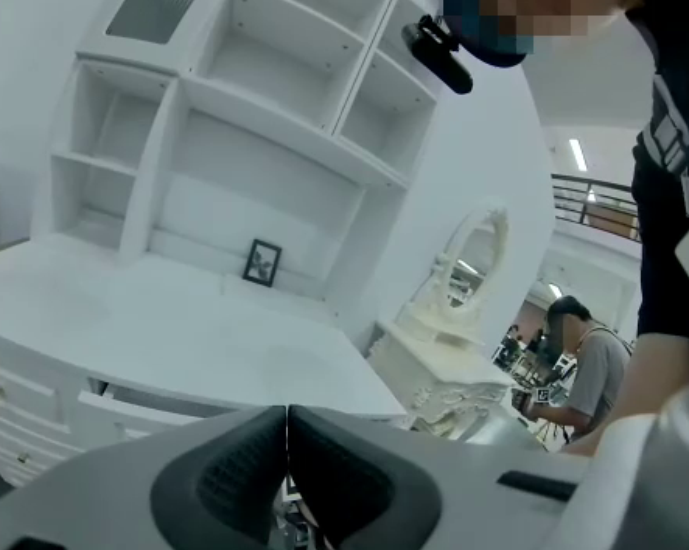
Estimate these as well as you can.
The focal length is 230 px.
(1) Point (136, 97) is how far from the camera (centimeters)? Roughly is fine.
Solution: approx. 50 cm
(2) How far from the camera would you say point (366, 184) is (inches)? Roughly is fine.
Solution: approx. 37 in
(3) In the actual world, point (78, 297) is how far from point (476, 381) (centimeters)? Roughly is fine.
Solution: approx. 151 cm
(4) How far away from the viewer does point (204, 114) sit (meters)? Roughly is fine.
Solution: approx. 0.64 m
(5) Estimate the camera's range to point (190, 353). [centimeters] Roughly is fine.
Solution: approx. 35 cm
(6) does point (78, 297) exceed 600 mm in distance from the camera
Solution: no
